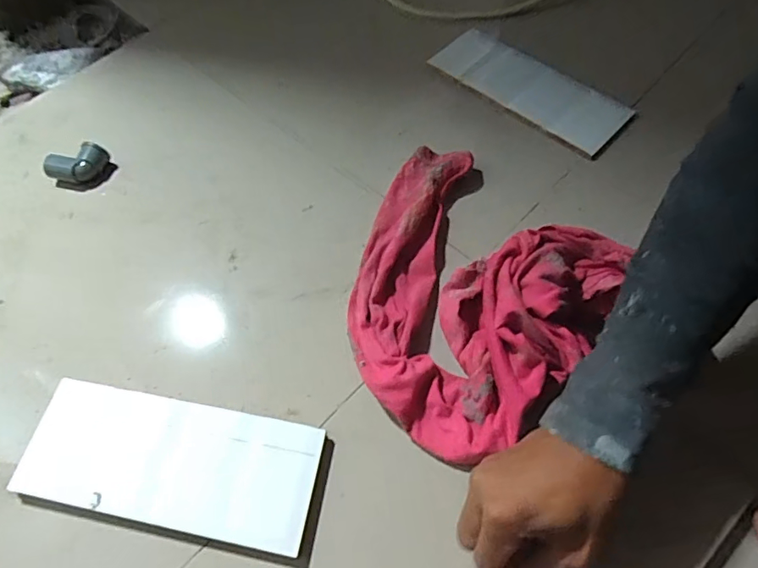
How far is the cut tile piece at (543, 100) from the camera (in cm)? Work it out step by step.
Opposite edges: (450, 42), (616, 137)
True size ≈ 24.0 cm
Apparent size = sqrt((616 - 450)^2 + (137 - 42)^2) = 191 px
Focal length ≈ 500 px
Distance from the camera = focal length * true size / apparent size = 500 * 24.0 / 191 = 62.8 cm
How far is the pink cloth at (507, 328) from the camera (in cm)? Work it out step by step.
Opposite edges: (589, 228), (447, 464)
True size ≈ 26.1 cm
Apparent size = sqrt((589 - 447)^2 + (464 - 228)^2) = 275 px
Distance from the camera = focal length * true size / apparent size = 500 * 26.1 / 275 = 47.5 cm
